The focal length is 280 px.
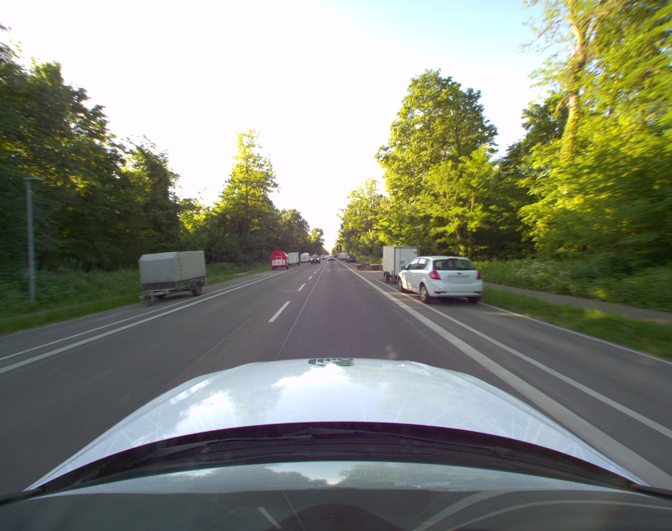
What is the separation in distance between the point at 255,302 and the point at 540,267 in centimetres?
1223

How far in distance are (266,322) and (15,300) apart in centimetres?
1082

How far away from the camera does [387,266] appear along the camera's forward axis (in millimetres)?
16301

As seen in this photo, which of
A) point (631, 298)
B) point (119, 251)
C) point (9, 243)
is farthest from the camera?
point (119, 251)

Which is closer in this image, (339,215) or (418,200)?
(418,200)

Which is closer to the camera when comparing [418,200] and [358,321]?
[358,321]

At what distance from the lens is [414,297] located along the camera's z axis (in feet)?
33.6

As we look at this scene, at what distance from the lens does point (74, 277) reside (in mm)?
14443

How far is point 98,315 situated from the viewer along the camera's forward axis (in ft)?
29.0

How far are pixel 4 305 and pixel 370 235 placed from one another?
59.0m

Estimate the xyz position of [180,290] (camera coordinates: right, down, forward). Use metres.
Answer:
(-6.44, 1.00, 11.29)

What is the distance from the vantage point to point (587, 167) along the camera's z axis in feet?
32.8

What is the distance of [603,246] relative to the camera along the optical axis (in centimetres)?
1002

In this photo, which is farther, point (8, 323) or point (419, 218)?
point (419, 218)

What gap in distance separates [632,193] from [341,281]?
1216 cm

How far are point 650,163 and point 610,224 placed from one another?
7.49 feet

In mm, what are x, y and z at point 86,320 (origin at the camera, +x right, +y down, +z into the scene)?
(-7354, 1585, 8007)

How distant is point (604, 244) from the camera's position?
1028cm

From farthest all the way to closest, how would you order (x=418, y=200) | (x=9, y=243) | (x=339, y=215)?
(x=339, y=215)
(x=418, y=200)
(x=9, y=243)

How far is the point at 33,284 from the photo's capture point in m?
11.2

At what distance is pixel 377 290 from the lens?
482 inches

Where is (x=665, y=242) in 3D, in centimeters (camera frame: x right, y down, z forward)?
(1046, -74, 918)

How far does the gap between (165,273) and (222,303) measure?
3219mm
